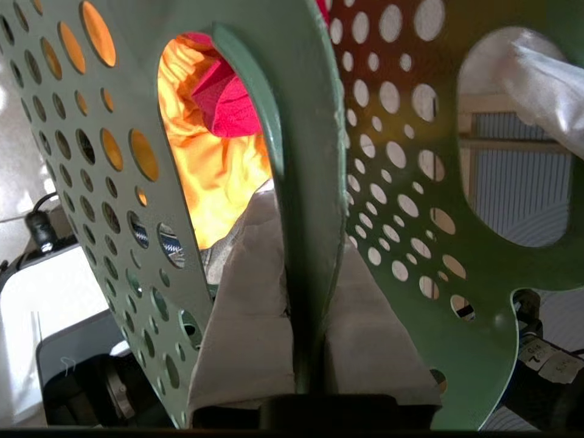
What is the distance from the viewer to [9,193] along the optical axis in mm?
632

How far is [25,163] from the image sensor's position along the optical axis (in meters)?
0.638

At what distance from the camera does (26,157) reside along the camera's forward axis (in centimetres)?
63.8

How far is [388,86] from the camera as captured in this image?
0.570 ft

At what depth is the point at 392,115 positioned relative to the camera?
177 mm

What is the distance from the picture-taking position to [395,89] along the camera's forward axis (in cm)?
17.2
